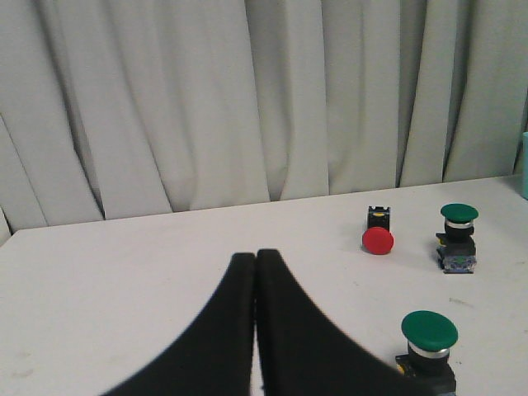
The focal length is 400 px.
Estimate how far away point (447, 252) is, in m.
0.46
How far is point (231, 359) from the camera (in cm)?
6.6
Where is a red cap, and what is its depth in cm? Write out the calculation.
Pixel: (378, 241)
Edge pixels: (377, 227), (377, 254)
Apparent size = 254 - 227 = 27 px
True size ≈ 3.5 cm
Distance = focal length · true size / apparent size = 400 · 3.5 / 27 = 51.9 cm
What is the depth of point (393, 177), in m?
0.69
